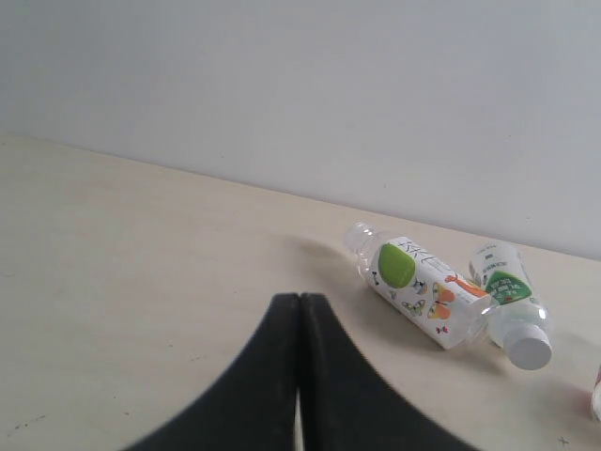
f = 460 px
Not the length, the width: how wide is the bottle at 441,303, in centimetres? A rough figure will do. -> I'd estimate 7 cm.
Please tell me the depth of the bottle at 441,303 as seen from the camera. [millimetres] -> Roughly 444 mm.
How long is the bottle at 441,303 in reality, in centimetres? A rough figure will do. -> 20 cm or so.
